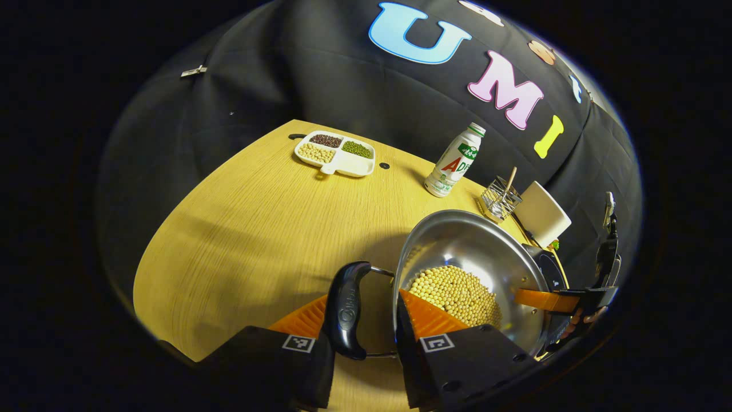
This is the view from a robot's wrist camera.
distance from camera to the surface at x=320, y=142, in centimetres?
36.3
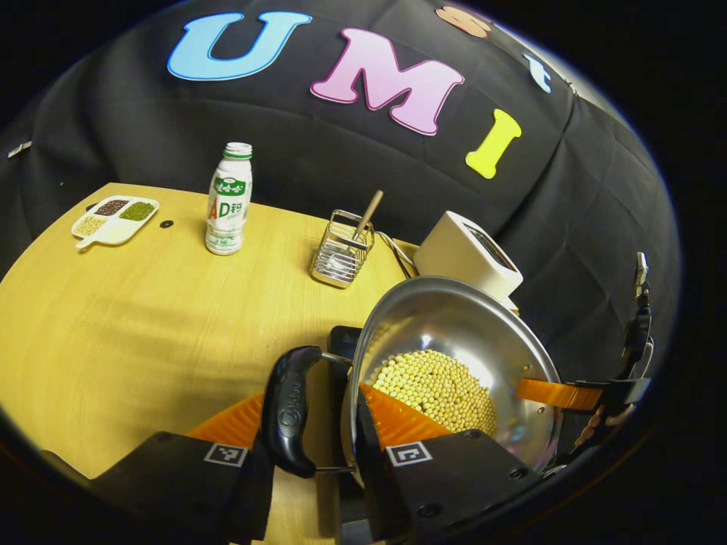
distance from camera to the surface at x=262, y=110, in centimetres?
41.9
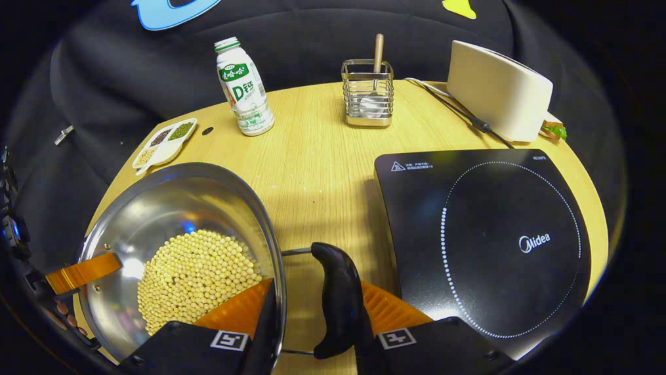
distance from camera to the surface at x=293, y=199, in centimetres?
24.1
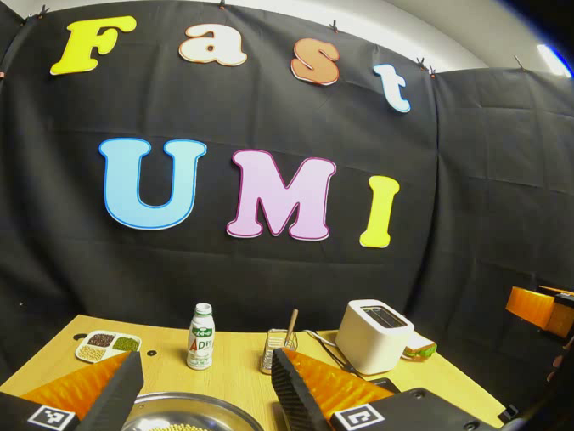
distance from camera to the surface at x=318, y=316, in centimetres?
96.5
